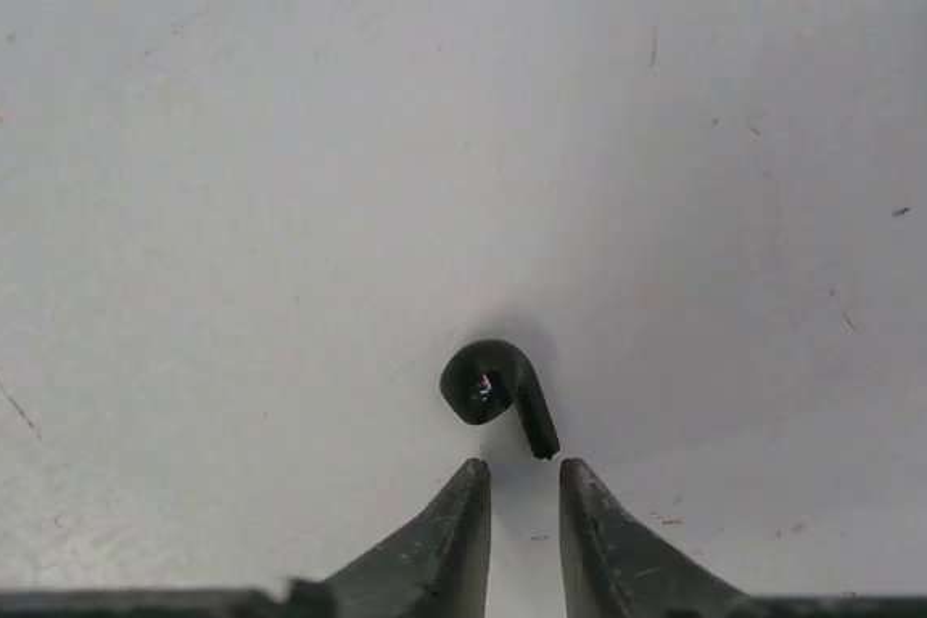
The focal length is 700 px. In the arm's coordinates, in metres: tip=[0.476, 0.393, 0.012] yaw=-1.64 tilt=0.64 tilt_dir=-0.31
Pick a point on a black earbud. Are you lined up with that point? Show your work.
Black earbud: at (486, 382)
Spot straight below the gripper: (518, 465)
Error right in the image ≈ -0.008 m
Error up in the image ≈ 0.022 m
Image right, in the arm's axes = (cos(yaw), sin(yaw)) = (cos(-1.64), sin(-1.64)) = (-0.069, -0.998)
Image up, in the arm's axes = (-sin(yaw), cos(yaw)) = (0.998, -0.069)
Move = error right × image right + error up × image up = -0.008 × (-0.069, -0.998) + 0.022 × (0.998, -0.069) = (0.023, 0.006) m
Goal = tip + move = (0.476, 0.393) + (0.023, 0.006) = (0.499, 0.399) m
Length of the move = √(0.023² + 0.006²) = 0.024 m
Lined up (within 0.02 m)? 0.024 ≥ 0.02, so no
